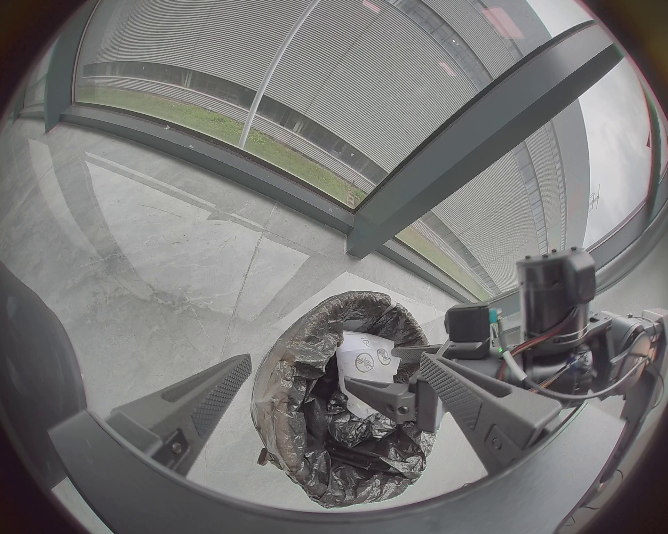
<question>camera to the spot at 242,200 distance pls
Round it.</question>
<answer>around 46 cm</answer>
<question>Can you tell how far the spot at 186,373 is from the camera? Round it.</question>
<answer>around 23 cm</answer>
<question>Less than 70 cm between the lens and the spot at 253,282?</question>
<answer>yes</answer>
<question>the spot at 381,248 or the spot at 219,140 nearer to camera</question>
<answer>the spot at 219,140</answer>
<question>Estimate how far from the lens the spot at 304,342 is. Round it.</question>
<answer>around 14 cm</answer>
<question>Between the spot at 208,265 and the spot at 253,282, how far is it? Round it.</question>
<answer>around 11 cm</answer>
<question>Could you tell me how far apart the spot at 186,373 and the spot at 381,248 really are? Round it.</question>
<answer>around 67 cm</answer>
